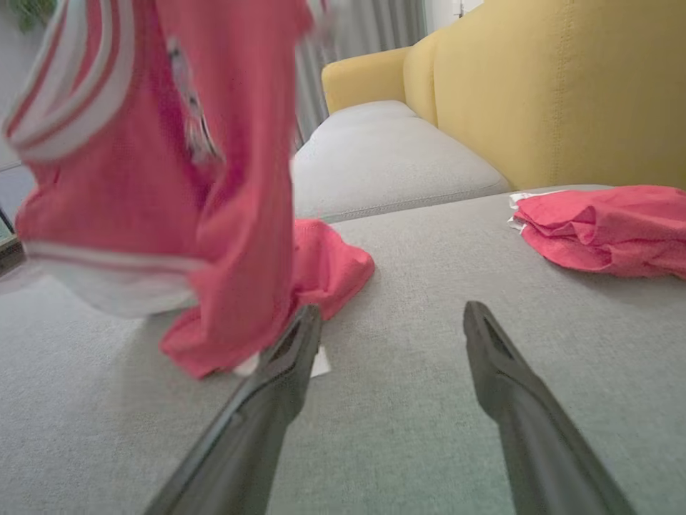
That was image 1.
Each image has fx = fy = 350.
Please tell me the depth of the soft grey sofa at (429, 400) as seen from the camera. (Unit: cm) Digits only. 19.3
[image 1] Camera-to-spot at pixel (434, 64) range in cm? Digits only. 146.7
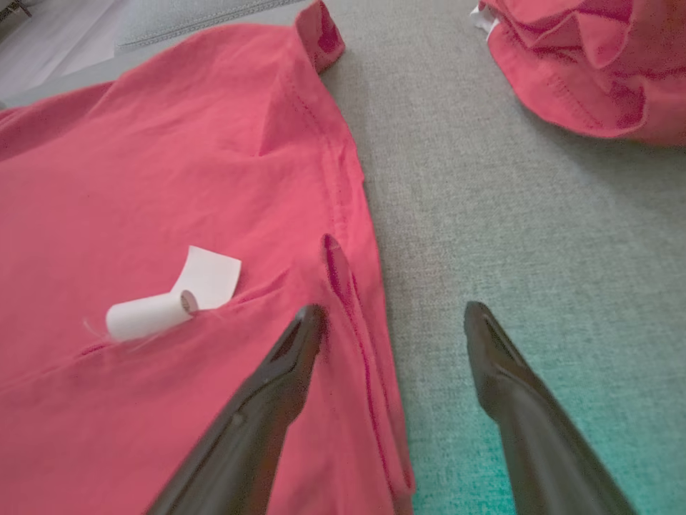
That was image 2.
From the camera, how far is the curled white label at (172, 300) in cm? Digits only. 11.2
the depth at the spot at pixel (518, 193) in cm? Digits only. 12.8
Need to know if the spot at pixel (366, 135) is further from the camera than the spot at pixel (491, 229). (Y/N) Y
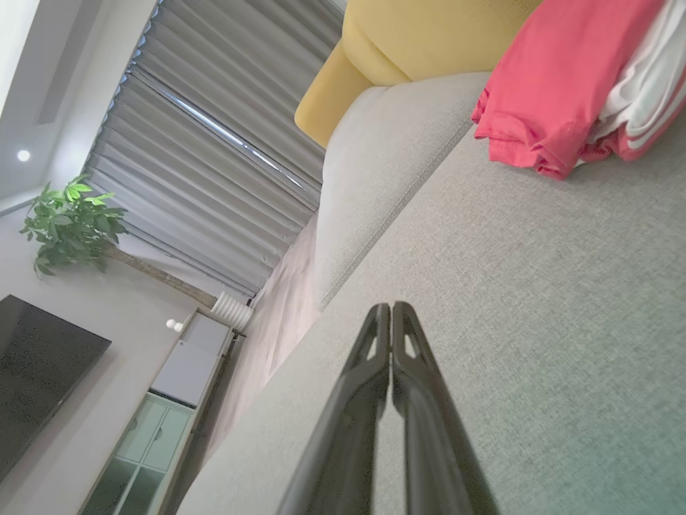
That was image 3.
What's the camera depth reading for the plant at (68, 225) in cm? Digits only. 303.1
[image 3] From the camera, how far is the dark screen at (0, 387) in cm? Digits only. 208.5
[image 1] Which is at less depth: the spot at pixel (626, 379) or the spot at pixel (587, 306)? spot at pixel (626, 379)
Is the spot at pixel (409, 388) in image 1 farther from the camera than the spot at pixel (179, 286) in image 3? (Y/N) N
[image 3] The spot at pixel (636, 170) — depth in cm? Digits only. 16.2
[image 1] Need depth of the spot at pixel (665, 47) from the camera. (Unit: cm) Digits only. 45.5
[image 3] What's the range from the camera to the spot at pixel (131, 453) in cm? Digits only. 193.7
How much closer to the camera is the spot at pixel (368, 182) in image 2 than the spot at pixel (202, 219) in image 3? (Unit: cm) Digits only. 379.3
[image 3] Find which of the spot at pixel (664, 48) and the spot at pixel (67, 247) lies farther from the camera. spot at pixel (67, 247)
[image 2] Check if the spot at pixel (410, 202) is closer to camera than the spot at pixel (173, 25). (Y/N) Y
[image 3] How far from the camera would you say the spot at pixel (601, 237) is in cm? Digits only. 15.9
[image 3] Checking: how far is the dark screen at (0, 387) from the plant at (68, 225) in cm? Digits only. 137.9
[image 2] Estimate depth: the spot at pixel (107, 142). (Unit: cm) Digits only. 20.9
